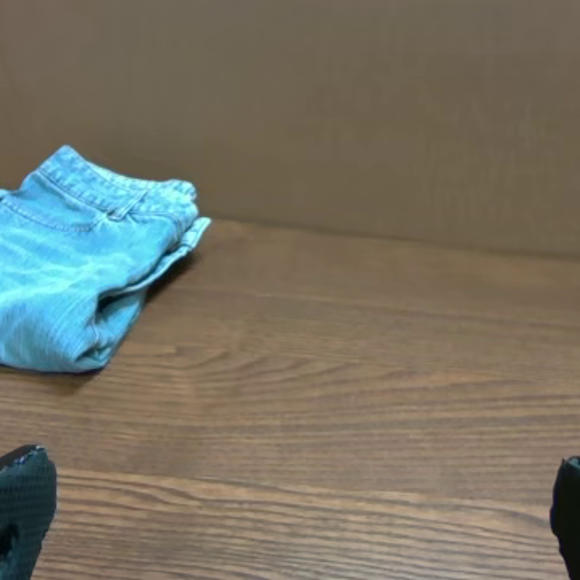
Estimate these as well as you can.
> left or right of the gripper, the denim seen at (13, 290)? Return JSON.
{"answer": "left"}
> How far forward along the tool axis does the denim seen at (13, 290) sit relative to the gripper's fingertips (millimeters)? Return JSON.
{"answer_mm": 265}
